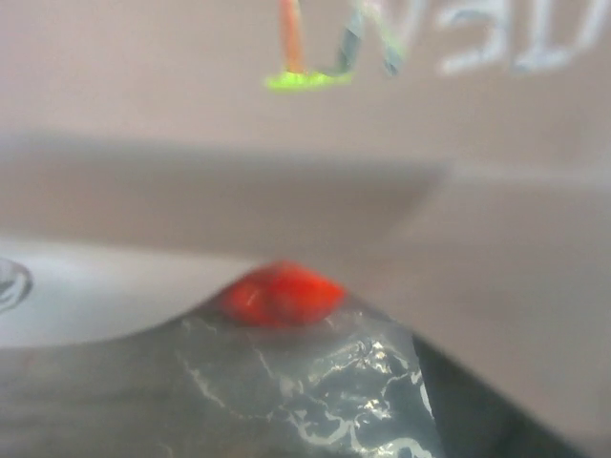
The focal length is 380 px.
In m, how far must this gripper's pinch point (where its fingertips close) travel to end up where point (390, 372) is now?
0.094

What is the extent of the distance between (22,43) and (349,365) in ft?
0.663

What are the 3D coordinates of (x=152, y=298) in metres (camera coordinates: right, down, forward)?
(-0.046, 0.021, 0.116)

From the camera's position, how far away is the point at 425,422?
20.7 cm

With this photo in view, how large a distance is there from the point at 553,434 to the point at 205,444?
12.8cm

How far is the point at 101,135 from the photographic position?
152 mm

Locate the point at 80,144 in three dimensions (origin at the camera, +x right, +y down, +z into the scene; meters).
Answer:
(-0.087, -0.035, 0.148)

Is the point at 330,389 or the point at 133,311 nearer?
the point at 133,311

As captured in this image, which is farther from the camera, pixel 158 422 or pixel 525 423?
pixel 158 422

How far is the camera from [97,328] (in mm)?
87

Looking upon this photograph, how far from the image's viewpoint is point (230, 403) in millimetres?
158

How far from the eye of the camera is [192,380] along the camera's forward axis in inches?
6.00

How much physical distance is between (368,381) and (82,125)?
17.9 cm

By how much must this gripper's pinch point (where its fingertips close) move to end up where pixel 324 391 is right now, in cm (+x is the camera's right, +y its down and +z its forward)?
(1.4, 5.9, 3.1)

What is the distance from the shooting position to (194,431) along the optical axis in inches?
5.84

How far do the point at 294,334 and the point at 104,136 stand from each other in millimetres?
121

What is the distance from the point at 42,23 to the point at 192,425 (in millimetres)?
174

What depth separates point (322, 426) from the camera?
0.577ft

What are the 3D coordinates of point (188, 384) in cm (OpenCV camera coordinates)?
(-4.5, 6.2, 15.1)

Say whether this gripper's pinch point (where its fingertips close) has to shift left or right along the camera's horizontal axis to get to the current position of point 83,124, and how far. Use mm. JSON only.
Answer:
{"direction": "left", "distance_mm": 85}

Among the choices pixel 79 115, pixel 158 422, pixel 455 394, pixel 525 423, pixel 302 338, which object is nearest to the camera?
pixel 525 423

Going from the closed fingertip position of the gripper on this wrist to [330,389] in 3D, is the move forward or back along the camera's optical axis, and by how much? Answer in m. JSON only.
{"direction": "forward", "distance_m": 0.033}

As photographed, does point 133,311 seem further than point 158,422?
No

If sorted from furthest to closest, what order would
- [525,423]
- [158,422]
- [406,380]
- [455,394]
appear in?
[406,380] → [158,422] → [455,394] → [525,423]

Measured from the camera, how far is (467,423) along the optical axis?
0.304 ft

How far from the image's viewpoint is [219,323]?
163 mm
